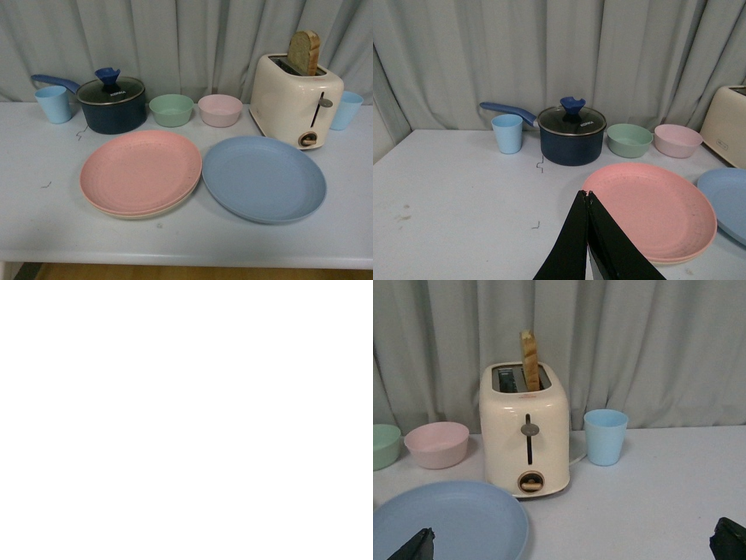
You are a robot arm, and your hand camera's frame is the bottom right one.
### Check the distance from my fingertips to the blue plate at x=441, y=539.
396 millimetres.

